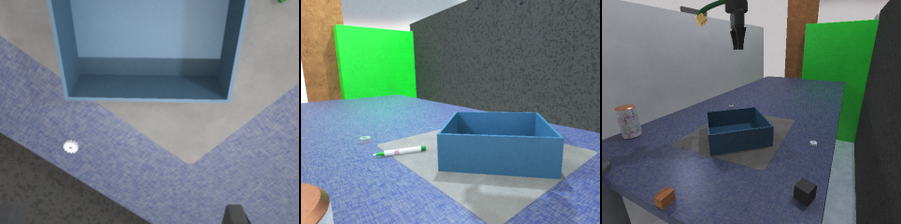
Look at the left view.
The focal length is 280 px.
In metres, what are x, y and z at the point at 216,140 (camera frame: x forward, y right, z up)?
(0.493, 0.117, -0.051)

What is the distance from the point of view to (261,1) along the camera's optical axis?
367 mm

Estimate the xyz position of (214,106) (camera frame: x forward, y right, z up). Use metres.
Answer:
(0.455, 0.105, 0.009)

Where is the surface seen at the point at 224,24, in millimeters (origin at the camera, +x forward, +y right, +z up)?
(381, 101, 118)

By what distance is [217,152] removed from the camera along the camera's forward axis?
1.666ft

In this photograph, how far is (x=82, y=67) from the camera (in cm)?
42.0

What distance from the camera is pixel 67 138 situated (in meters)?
0.499

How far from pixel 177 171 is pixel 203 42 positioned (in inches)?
10.04

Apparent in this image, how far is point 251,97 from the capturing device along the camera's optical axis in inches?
17.48

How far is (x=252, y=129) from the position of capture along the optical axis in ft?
1.570

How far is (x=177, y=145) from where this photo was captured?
1.641ft

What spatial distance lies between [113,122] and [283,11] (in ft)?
0.986

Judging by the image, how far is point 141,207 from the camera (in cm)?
59.7

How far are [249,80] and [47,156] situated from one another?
38.1cm

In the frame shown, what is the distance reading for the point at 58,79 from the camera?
43.6 centimetres
